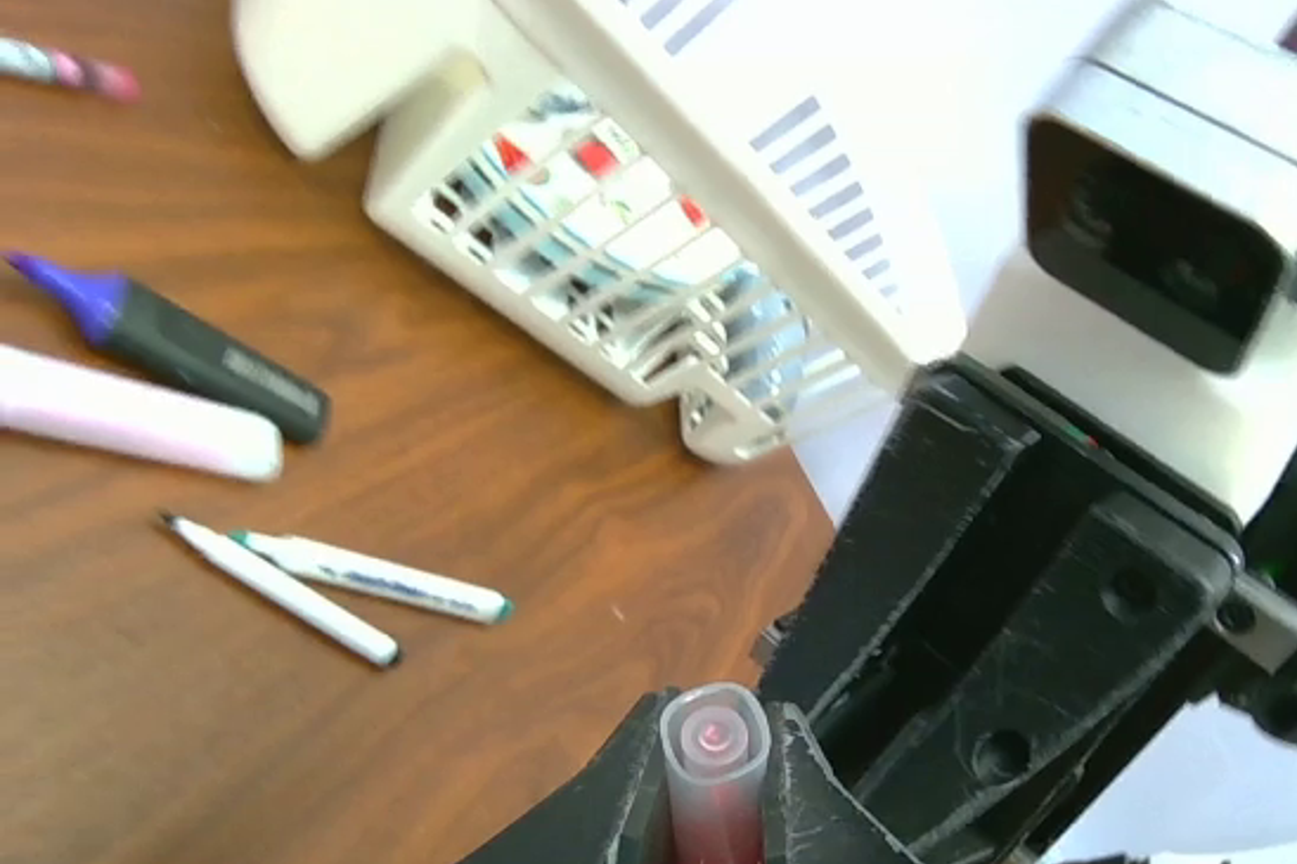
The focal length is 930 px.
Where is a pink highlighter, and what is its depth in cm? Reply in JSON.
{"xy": [55, 398], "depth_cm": 26.0}
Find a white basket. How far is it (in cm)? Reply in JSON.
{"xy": [571, 143], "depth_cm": 36.5}
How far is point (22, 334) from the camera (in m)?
0.27
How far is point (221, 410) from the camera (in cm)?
30.0
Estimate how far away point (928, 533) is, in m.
0.16
